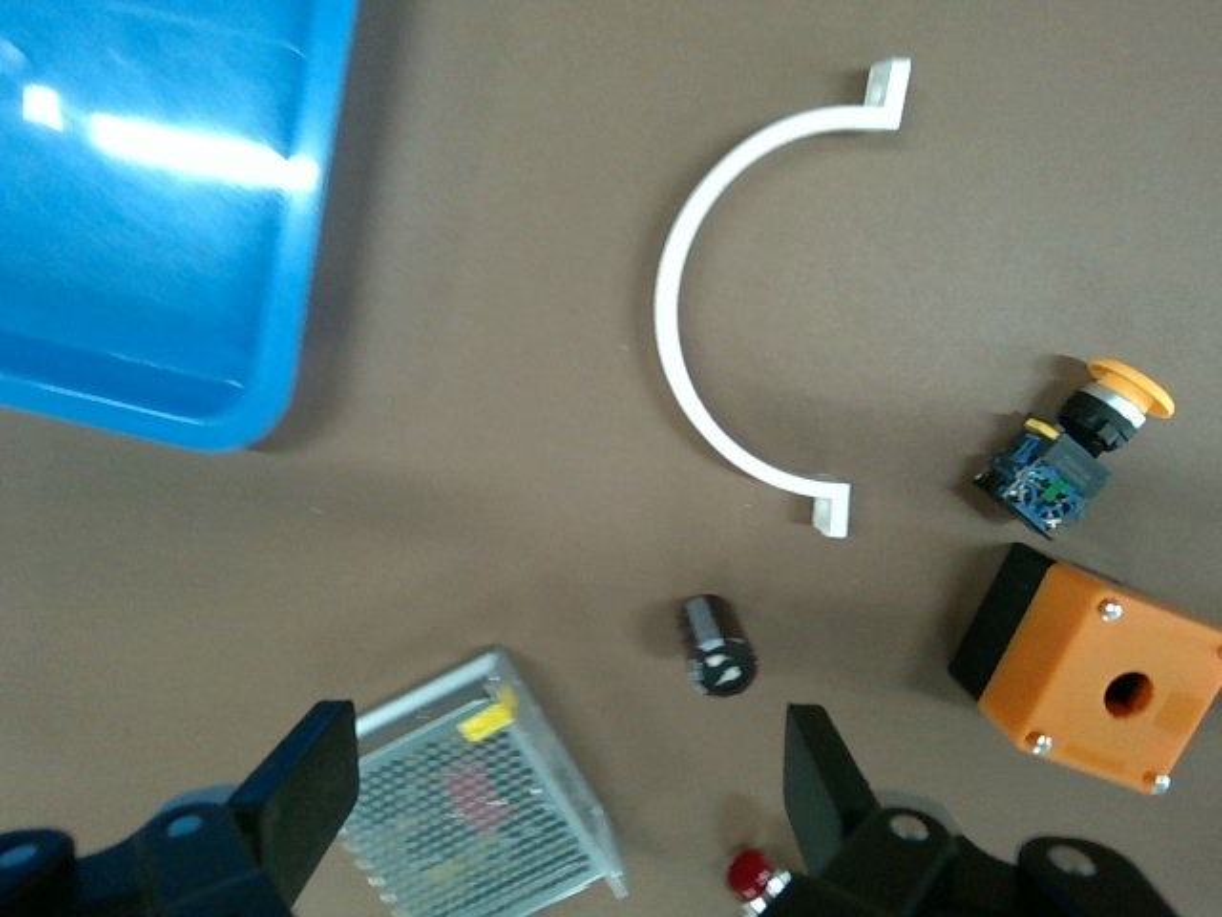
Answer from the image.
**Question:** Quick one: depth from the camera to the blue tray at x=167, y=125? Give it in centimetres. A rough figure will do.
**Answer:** 30 centimetres

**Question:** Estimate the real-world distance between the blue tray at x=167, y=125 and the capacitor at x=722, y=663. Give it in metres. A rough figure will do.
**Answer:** 0.32 metres

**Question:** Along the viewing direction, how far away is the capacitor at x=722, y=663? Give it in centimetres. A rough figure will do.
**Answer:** 31 centimetres

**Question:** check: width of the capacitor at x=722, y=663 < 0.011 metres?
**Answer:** No

